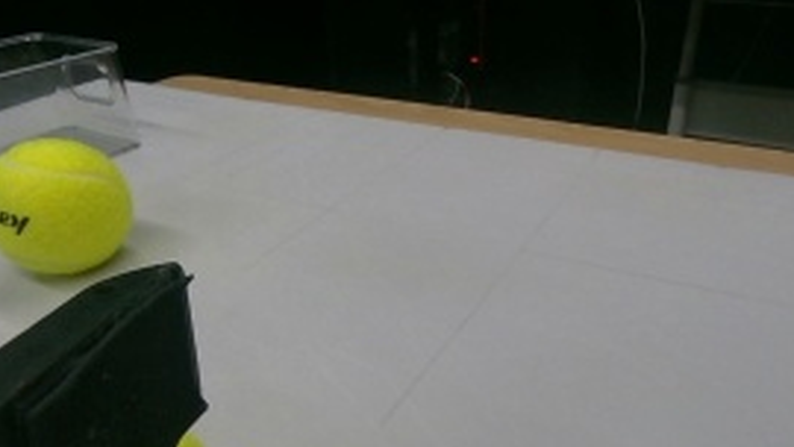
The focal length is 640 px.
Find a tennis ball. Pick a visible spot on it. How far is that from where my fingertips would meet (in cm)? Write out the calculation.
Where the fingertips would meet: at (505, 304), depth: about 11.2 cm
Tennis ball: at (54, 192), depth: about 28.8 cm
Forward = object depth - fingertip depth = 28.8 - 11.2 = 17.6 cm
Right of the fingertips: about -19.0 cm
Down from the fingertips: about -4.0 cm
Total distance = sqrt(forward^2 + right^2 + down^2) = sqrt(17.6^2 + (-19.0)^2 + (-4.0)^2) = 26.2 cm
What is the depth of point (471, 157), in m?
0.437
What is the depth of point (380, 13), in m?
1.488
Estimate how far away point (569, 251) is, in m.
0.330
